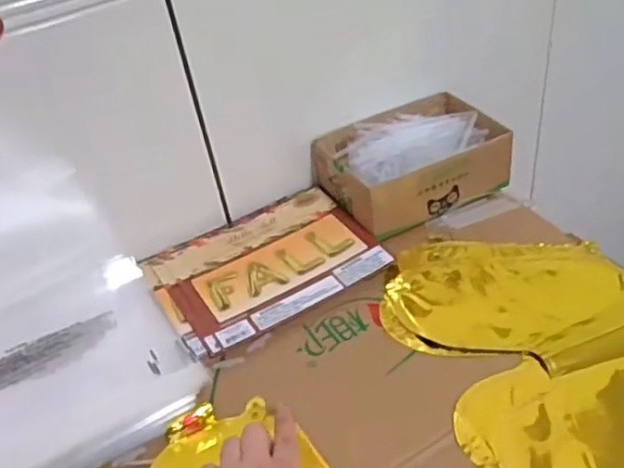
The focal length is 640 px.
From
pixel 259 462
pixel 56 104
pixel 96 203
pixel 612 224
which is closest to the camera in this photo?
pixel 259 462

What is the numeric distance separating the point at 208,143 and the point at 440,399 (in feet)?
1.146

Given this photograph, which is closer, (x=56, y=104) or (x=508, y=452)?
(x=508, y=452)

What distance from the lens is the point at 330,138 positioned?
0.734 meters

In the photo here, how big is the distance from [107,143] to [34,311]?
6.66 inches

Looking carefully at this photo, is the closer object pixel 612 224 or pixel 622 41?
pixel 622 41

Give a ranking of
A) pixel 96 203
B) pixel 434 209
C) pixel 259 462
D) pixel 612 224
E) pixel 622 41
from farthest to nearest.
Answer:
pixel 612 224, pixel 622 41, pixel 434 209, pixel 96 203, pixel 259 462

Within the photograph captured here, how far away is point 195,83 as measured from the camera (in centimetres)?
63.3

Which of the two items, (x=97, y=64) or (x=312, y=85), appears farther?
(x=312, y=85)

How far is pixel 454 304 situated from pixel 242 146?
284mm

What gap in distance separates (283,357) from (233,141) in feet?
0.809

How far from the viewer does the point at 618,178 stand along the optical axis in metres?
1.353

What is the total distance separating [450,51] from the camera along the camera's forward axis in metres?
0.751

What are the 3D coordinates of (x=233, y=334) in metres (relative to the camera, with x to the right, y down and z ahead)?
(-0.071, 0.091, 0.587)

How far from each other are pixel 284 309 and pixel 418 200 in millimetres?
187

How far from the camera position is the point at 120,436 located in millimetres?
520

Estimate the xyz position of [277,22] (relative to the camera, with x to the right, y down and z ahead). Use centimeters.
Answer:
(-3.4, -21.0, 64.8)

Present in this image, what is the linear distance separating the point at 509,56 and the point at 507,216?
0.784 feet

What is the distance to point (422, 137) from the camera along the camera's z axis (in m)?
0.694

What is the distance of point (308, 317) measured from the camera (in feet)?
1.979

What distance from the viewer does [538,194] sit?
1.440 m

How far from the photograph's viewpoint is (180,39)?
1.970 ft

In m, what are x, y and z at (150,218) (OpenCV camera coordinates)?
(-0.164, -0.016, 0.665)
